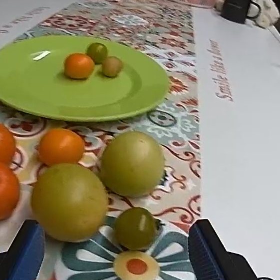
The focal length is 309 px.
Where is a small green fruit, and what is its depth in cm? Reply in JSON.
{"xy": [135, 226], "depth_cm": 18.7}
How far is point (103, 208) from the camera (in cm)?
18.0
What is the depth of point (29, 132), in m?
0.277
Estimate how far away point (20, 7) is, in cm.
61.6
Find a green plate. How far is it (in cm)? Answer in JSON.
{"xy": [32, 89], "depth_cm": 32.9}
